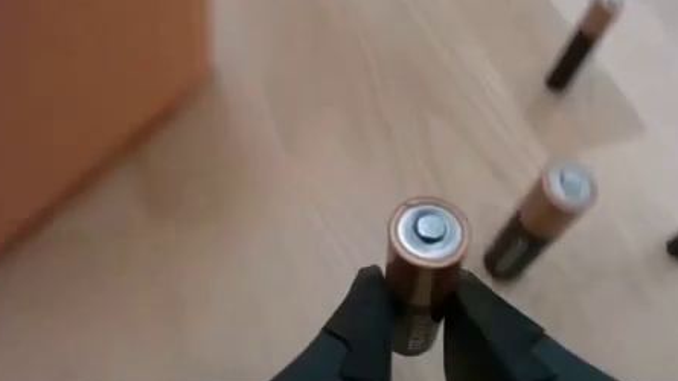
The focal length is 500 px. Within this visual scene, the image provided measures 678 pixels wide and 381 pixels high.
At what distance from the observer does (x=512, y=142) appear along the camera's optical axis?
184 mm

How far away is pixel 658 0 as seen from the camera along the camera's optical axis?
23.5 centimetres

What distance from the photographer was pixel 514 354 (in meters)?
0.07

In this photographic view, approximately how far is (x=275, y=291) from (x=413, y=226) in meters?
0.08

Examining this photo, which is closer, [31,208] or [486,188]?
[31,208]

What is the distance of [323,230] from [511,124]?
3.38 inches

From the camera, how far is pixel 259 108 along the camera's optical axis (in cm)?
18.6

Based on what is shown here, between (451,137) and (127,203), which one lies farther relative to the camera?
(451,137)

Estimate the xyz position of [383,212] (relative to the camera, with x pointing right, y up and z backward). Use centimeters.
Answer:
(1.5, -0.7, -16.6)

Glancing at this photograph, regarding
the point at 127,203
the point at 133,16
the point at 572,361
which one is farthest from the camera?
the point at 127,203

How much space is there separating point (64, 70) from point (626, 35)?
225 mm

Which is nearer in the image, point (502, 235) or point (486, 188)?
point (502, 235)

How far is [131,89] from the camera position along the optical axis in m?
0.16

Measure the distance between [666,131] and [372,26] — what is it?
0.421ft

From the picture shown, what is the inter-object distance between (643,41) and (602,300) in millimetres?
135

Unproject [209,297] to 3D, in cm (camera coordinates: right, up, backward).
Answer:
(-3.8, -3.2, -14.8)

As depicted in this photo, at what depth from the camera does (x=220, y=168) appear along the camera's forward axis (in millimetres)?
171

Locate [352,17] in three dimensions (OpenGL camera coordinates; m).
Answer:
(0.006, 0.074, -0.215)

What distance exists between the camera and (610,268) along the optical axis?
0.16 metres

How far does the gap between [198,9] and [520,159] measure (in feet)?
0.41

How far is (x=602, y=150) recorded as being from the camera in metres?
0.18

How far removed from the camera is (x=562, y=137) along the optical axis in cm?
18.6

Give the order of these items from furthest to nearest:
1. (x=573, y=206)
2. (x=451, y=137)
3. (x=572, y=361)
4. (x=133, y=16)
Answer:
(x=451, y=137) → (x=133, y=16) → (x=573, y=206) → (x=572, y=361)
